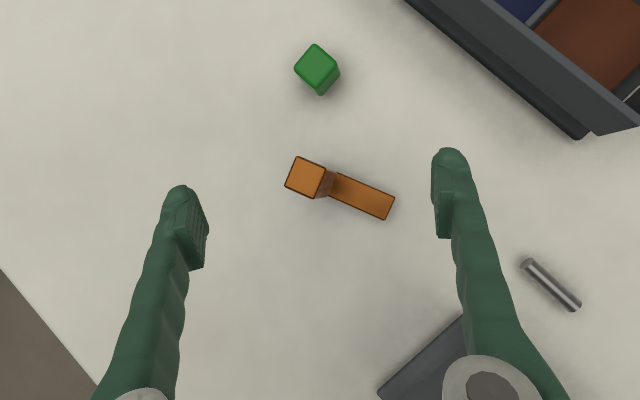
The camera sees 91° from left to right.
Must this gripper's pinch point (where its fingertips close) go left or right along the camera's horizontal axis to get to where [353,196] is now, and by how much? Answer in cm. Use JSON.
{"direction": "right", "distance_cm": 3.1}

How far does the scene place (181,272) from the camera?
0.132m

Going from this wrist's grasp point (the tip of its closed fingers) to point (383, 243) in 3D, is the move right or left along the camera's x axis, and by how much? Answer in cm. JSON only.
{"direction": "right", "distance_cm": 5.6}

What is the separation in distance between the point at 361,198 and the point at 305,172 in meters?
0.077

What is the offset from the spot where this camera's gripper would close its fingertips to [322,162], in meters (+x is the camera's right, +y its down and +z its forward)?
(0.005, -0.028, 0.095)

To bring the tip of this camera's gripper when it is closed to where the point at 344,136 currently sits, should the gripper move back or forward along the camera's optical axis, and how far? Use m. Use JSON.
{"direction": "forward", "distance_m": 0.091}

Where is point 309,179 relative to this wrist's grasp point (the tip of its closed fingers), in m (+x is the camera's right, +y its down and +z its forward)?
(-0.003, -0.008, 0.021)

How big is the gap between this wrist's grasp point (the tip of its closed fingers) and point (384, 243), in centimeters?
11.1

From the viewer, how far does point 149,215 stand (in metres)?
0.307

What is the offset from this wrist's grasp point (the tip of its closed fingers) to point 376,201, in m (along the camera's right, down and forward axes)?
(0.049, 0.006, 0.081)

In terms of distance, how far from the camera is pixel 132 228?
1.020 feet

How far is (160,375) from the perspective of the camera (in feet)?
0.292

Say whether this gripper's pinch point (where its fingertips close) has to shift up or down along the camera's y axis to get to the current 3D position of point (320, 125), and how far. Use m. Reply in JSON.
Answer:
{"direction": "up", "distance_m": 0.059}

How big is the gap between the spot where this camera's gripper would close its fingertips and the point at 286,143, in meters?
0.113

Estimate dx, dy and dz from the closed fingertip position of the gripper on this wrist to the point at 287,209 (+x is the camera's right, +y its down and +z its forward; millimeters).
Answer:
(-25, 13, 102)

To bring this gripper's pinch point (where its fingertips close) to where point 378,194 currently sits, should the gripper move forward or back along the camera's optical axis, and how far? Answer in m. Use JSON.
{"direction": "forward", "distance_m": 0.081}

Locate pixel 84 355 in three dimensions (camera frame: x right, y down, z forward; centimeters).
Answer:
(-24.2, 16.0, 32.7)

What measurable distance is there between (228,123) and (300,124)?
6.7cm

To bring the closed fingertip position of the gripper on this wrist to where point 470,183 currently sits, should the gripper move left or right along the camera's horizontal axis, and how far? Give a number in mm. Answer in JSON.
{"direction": "right", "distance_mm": 68}
